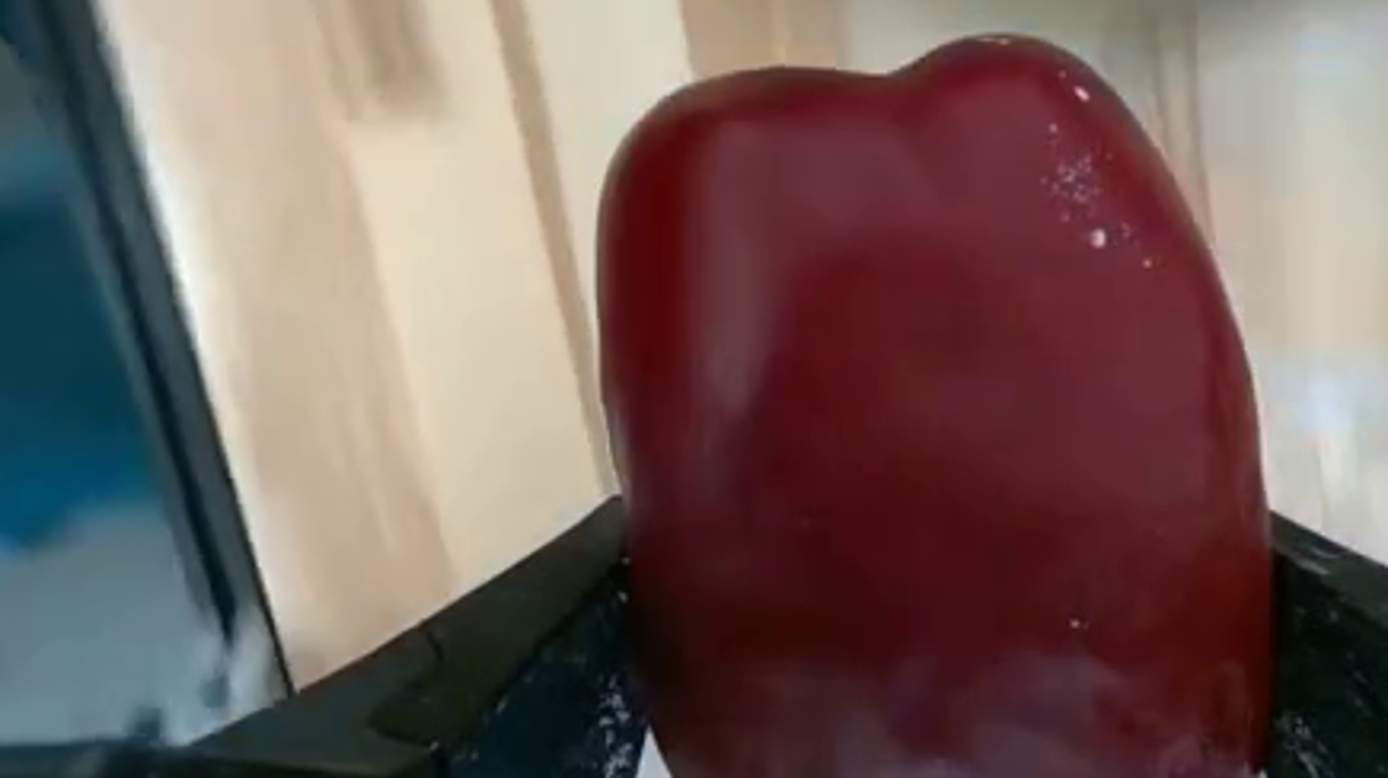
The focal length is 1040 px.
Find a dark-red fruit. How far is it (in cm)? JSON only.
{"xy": [930, 457], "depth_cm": 8.1}
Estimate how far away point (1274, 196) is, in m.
0.22
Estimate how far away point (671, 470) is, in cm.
8.4
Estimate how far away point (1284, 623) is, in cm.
8.9
